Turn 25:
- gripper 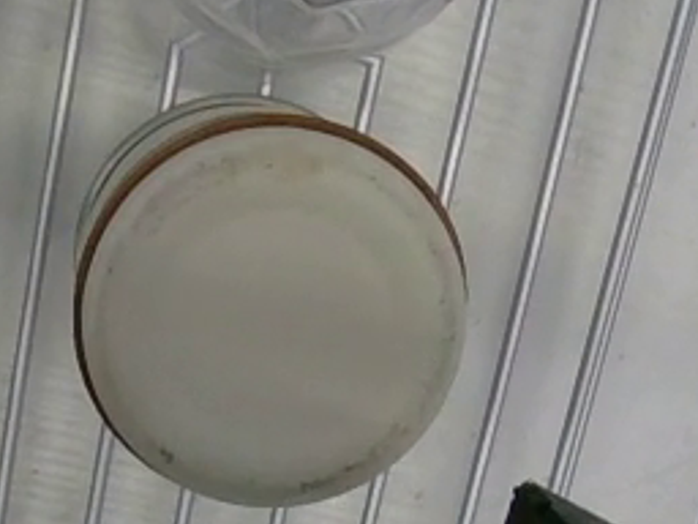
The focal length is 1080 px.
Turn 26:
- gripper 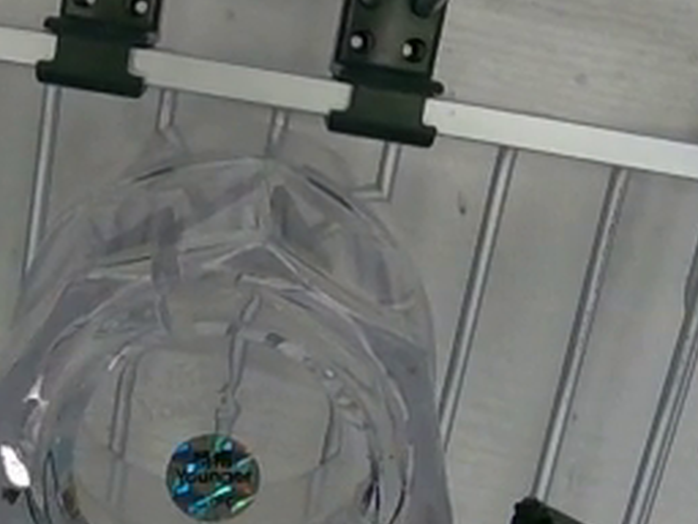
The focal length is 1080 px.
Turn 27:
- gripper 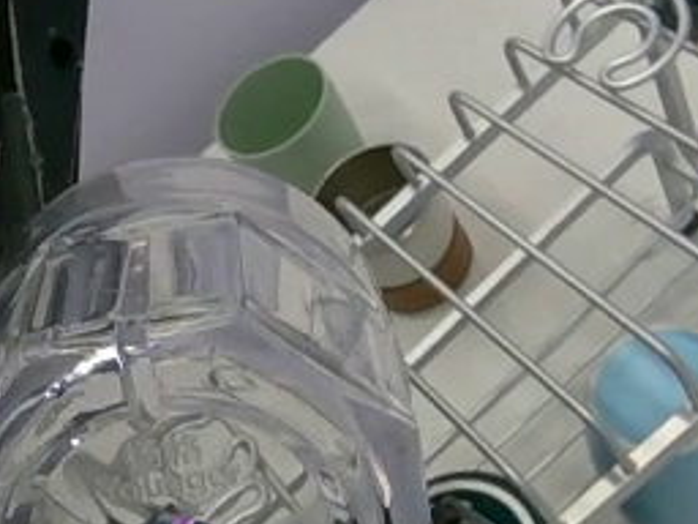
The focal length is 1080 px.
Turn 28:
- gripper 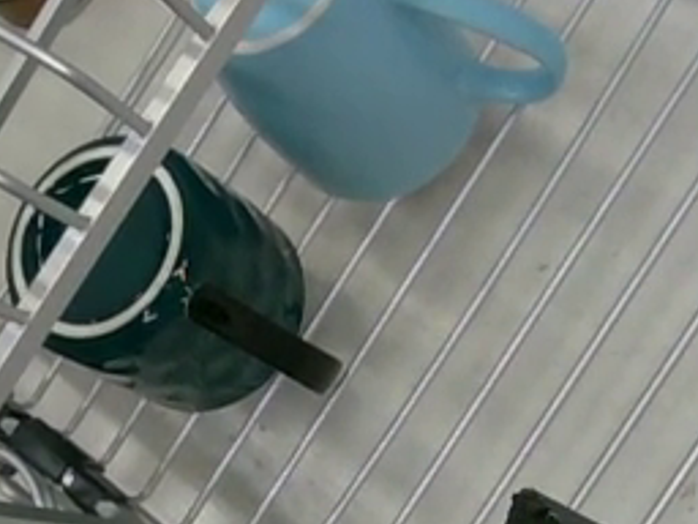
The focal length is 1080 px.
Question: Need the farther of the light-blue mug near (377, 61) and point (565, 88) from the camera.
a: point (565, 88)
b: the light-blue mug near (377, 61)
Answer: a

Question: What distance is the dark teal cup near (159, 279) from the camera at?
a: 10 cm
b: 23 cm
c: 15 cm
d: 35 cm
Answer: d

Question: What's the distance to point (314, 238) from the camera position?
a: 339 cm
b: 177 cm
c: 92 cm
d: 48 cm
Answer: d

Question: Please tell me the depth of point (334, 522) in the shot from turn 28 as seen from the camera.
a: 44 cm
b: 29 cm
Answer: a

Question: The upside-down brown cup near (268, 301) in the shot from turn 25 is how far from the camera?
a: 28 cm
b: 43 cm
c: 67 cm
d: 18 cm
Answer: d

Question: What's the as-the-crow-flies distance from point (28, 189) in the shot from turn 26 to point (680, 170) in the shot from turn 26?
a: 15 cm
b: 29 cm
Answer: a

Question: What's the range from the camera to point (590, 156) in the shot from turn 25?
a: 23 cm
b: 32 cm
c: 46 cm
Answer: b

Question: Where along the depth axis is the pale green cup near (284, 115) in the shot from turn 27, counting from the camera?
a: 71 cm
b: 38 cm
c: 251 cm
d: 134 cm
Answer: a

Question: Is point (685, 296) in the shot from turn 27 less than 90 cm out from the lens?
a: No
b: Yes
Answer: b

